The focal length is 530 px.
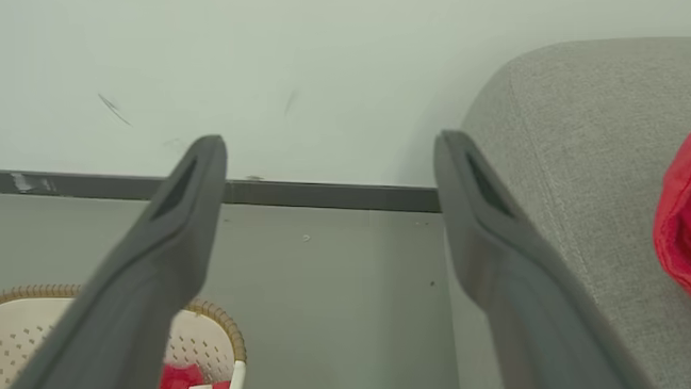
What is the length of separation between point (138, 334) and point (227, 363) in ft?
1.447

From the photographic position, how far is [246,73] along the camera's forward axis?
2.038 ft

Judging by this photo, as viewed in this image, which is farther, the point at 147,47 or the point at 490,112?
the point at 147,47

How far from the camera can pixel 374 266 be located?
694 millimetres

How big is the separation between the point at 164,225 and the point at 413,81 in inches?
21.95

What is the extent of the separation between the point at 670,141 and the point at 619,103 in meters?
0.046

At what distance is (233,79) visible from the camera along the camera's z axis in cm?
63.0

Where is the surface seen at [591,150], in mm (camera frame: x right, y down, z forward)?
(149, -27, 331)

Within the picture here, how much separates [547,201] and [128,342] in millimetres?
298

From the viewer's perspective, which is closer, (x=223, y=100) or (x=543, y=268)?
(x=543, y=268)

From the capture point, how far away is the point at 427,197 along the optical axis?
733mm

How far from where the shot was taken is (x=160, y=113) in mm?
675

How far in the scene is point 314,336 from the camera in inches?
24.56

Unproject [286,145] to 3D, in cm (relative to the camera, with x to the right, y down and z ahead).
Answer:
(-7.7, -6.4, 69.3)

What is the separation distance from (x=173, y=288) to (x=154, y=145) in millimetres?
680

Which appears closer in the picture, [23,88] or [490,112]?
[490,112]

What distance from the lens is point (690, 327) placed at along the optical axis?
0.791ft

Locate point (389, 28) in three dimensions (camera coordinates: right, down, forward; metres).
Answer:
(0.049, -0.181, 0.567)

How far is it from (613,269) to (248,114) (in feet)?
1.596

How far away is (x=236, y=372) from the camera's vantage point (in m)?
0.419

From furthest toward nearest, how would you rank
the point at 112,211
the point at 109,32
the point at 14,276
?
the point at 112,211 → the point at 14,276 → the point at 109,32

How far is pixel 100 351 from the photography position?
0.214ft

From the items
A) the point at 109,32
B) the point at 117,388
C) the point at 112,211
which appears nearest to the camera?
the point at 117,388
